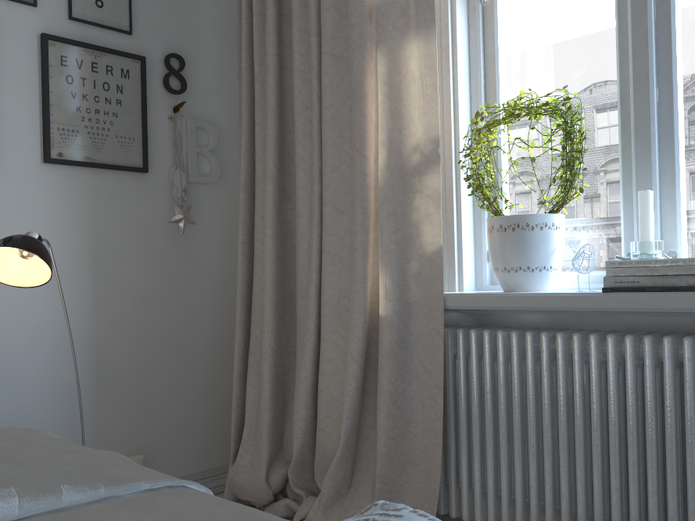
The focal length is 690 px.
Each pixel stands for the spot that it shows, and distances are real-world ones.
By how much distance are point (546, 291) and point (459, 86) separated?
2.32 feet

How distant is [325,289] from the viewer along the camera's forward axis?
2128 millimetres

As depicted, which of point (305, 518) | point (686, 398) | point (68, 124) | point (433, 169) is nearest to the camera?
point (686, 398)

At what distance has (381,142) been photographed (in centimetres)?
199

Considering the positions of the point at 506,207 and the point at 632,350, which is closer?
the point at 632,350

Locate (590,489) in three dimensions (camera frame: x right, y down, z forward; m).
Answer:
(0.61, 0.57, 1.72)

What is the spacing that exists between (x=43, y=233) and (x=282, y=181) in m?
0.78

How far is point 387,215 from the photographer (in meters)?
1.97

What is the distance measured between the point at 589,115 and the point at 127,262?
158 cm

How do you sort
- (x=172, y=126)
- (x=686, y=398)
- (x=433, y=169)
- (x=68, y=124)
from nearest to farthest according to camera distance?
(x=686, y=398)
(x=433, y=169)
(x=68, y=124)
(x=172, y=126)

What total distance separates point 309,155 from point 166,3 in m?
0.89

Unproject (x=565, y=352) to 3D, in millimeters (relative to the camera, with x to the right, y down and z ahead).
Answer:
(548, 232, 1737)

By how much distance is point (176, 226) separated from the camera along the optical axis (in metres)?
2.57

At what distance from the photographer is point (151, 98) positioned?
2.52 m

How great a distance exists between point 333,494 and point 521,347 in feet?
2.34

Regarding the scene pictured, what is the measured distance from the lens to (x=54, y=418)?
2.22 m

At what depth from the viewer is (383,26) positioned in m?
2.00

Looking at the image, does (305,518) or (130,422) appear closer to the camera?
(305,518)

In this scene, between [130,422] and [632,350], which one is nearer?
[632,350]

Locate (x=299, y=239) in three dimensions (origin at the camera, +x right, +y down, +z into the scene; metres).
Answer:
(-0.15, -0.07, 2.24)

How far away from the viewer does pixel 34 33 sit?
2231mm

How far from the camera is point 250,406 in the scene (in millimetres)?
2298

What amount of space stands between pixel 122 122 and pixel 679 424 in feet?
6.43
